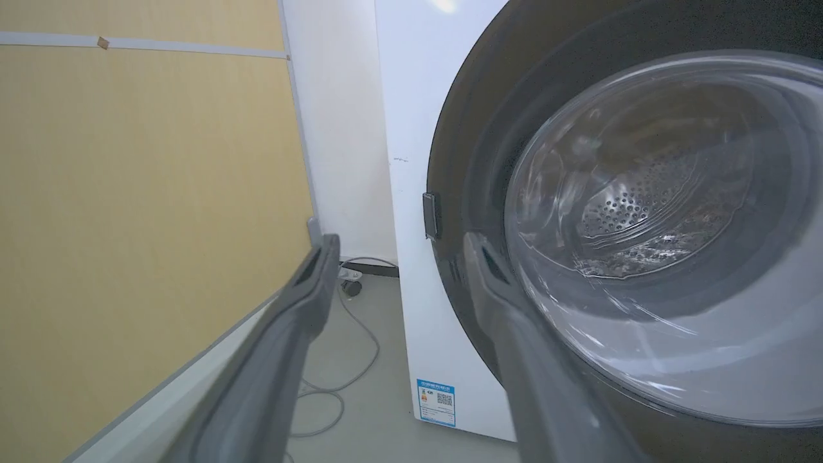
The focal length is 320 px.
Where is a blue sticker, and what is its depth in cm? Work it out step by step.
Position in the image: (435, 394)
Endpoints: (418, 403), (454, 403)
Apparent size = 454 - 418 = 36 px
Real size ≈ 6.8 cm
Depth = focal length * real size / apparent size = 320 * 6.8 / 36 = 60.4 cm
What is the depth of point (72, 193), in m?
0.525
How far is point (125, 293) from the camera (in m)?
0.619
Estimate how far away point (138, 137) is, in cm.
61.2
